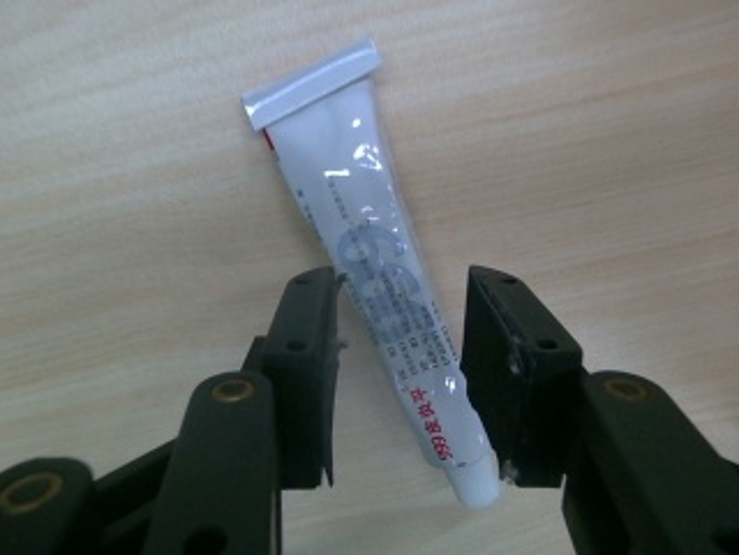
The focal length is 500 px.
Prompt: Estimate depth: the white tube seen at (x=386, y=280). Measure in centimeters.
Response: 13.1

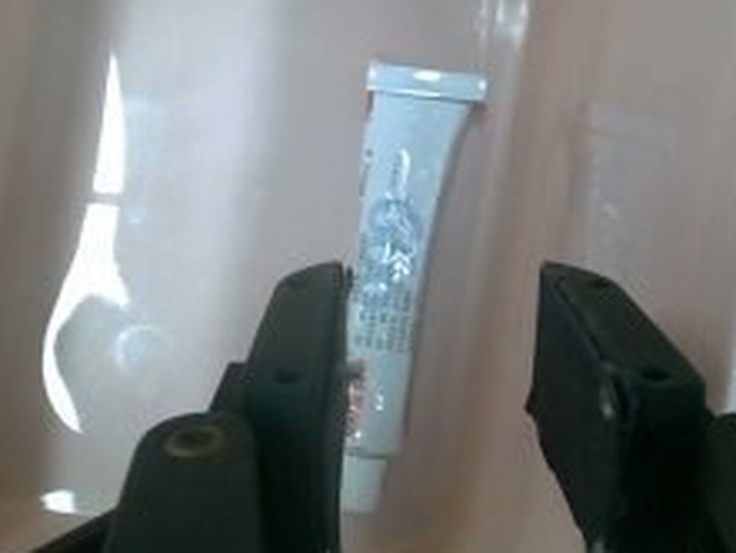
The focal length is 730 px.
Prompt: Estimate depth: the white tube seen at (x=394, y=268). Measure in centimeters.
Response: 22.0

